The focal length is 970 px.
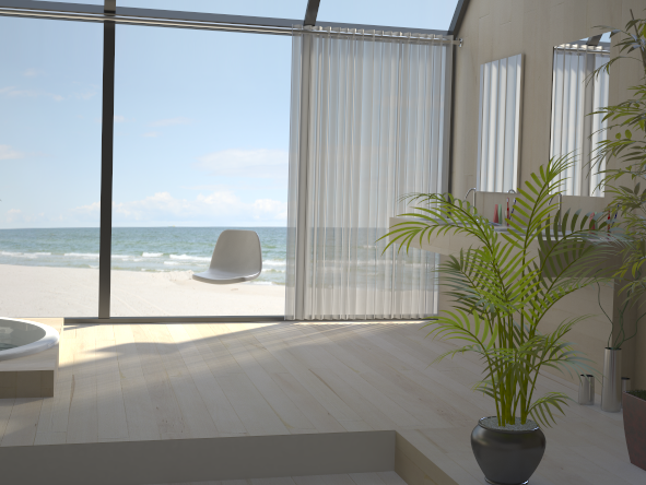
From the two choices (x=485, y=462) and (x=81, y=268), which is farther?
(x=81, y=268)

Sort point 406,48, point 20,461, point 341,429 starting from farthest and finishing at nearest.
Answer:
point 406,48 → point 341,429 → point 20,461

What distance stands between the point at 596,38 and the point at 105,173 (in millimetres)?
3353

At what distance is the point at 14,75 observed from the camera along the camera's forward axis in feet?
52.6

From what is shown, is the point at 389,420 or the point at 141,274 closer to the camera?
the point at 389,420

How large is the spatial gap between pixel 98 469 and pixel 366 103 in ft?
12.6

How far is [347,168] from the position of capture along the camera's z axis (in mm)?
6896

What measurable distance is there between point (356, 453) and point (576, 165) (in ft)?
7.35

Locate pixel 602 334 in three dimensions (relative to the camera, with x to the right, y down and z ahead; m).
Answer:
(1.39, 0.46, 4.76)

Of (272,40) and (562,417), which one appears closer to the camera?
(562,417)

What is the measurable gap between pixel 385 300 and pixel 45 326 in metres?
2.53

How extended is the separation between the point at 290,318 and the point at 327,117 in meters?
1.44

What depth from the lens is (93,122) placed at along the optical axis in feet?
54.1

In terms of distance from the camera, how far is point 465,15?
694cm

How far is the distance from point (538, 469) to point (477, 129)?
3.57 metres

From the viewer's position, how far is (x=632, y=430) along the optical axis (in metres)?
3.58

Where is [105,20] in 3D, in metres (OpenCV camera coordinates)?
(-1.44, -1.47, 6.42)

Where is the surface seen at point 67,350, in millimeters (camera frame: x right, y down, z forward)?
(-1479, 622, 5672)

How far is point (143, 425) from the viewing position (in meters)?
4.03

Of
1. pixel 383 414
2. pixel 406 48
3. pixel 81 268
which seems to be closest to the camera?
pixel 383 414

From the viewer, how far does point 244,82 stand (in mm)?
16887

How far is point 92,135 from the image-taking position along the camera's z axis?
16.5 meters

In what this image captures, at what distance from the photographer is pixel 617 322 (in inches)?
184
